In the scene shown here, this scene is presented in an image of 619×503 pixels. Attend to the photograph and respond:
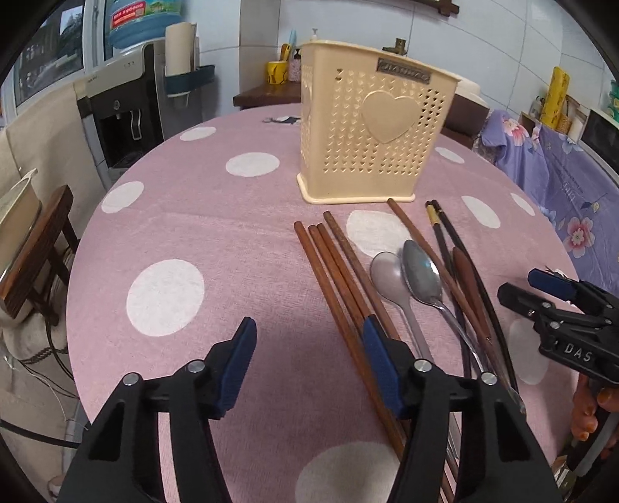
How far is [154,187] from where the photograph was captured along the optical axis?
0.242 meters

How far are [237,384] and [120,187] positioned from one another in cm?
32.6

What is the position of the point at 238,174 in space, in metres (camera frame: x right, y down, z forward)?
(-0.085, -0.101, 0.261)

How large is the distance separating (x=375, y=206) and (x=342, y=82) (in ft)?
0.430

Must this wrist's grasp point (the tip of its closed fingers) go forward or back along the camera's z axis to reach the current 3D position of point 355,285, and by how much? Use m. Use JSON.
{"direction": "forward", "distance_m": 0.036}

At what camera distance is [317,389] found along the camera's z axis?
123 mm

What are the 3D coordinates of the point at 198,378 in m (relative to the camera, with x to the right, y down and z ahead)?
(-0.038, 0.041, 0.067)

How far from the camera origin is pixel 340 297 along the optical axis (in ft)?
0.541

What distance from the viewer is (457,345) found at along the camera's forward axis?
14.2 cm

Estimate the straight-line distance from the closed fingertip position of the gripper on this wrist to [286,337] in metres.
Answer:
0.024

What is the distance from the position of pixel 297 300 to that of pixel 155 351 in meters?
0.106

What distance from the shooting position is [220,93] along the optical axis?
646 millimetres

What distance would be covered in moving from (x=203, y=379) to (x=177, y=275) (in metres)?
0.121

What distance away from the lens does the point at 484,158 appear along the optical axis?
575 mm

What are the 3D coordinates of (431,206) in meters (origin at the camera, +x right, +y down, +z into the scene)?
(0.138, -0.061, 0.242)

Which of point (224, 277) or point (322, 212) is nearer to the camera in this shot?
point (224, 277)

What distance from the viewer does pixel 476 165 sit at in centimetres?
38.0

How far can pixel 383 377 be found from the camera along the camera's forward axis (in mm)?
82

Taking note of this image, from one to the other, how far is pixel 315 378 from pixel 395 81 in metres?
0.221

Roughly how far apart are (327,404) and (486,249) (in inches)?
9.05

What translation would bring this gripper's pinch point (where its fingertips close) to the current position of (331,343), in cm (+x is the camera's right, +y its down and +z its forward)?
(1.4, 1.8, 1.2)

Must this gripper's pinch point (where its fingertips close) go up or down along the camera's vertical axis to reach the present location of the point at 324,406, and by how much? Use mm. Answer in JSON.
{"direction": "down", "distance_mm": 49}

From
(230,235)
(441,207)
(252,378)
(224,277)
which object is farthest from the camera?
(441,207)

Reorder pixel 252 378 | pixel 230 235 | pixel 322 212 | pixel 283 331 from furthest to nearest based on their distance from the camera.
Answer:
pixel 322 212 > pixel 230 235 > pixel 283 331 > pixel 252 378

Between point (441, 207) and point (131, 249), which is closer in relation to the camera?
point (131, 249)

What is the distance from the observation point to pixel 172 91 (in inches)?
17.93
